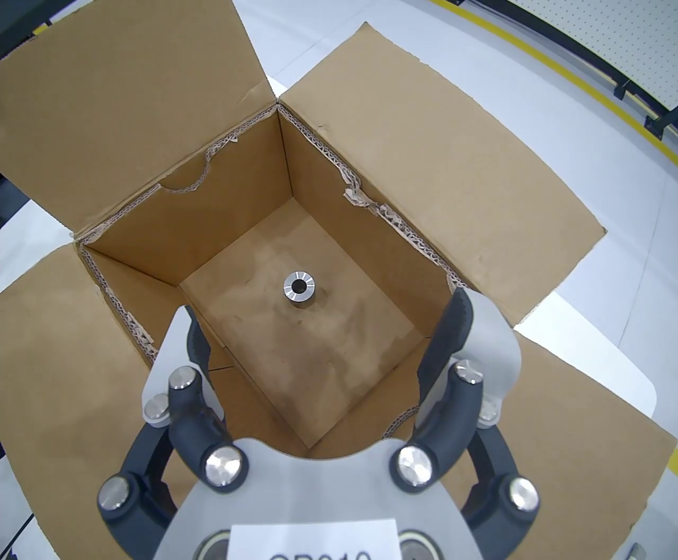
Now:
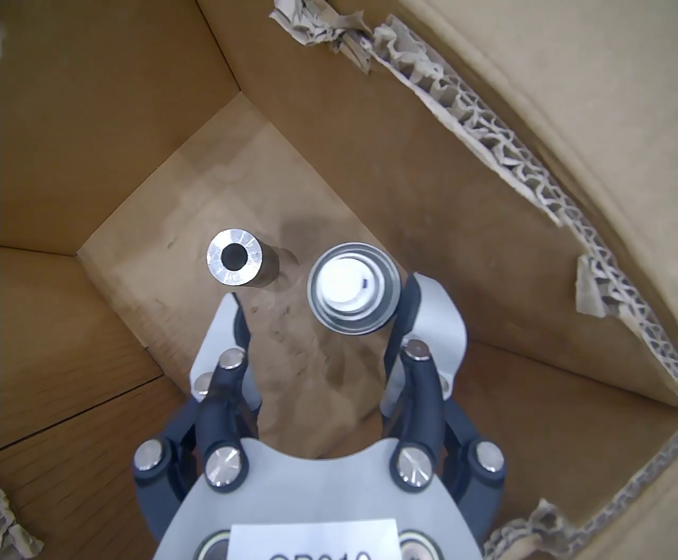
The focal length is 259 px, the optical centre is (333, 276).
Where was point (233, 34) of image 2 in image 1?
[309, 180]
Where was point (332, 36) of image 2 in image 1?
[365, 205]
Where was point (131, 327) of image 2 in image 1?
[216, 333]
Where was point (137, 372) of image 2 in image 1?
[225, 359]
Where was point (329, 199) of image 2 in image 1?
[345, 258]
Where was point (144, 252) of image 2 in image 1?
[229, 286]
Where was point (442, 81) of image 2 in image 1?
[400, 224]
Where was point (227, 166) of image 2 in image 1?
[284, 237]
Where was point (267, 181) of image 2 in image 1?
[308, 246]
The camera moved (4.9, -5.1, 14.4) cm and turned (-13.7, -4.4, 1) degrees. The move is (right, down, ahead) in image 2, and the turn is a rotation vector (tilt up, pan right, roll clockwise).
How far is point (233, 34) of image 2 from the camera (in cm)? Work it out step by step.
In image 1: (309, 180)
Lens distortion: too large to triangulate
Depth by eye ≈ 13.8 cm
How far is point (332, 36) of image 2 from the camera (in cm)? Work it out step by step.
In image 1: (365, 205)
Lens distortion: too large to triangulate
Depth by eye ≈ 7.7 cm
